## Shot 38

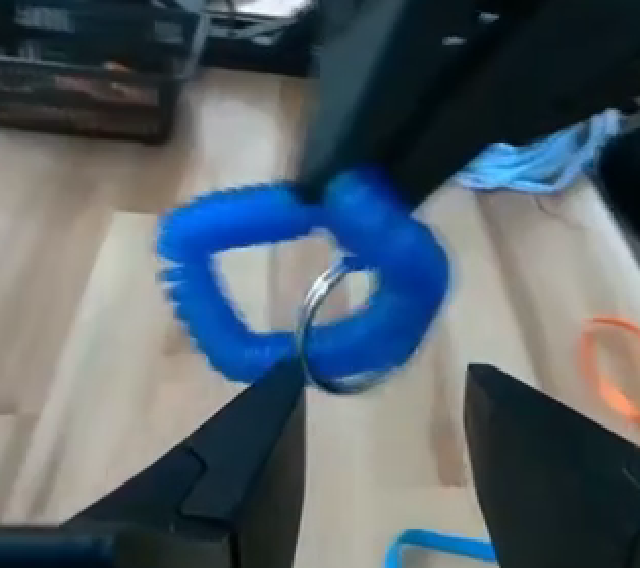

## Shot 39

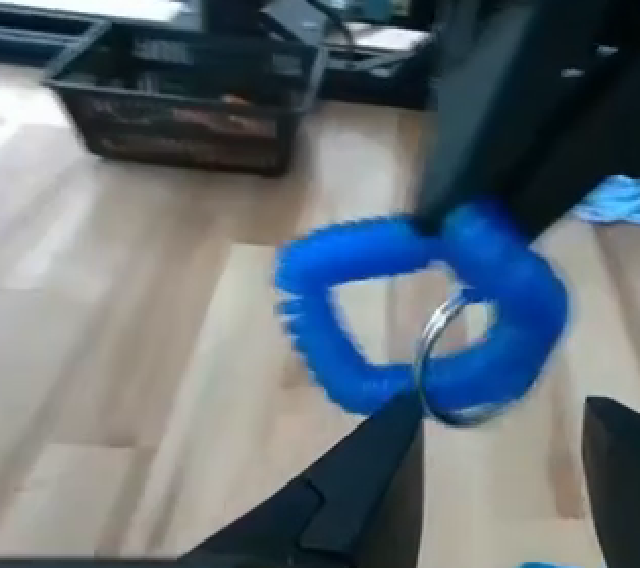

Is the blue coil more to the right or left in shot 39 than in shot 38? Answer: right
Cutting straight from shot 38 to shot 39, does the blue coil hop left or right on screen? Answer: right
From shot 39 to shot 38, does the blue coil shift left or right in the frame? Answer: left
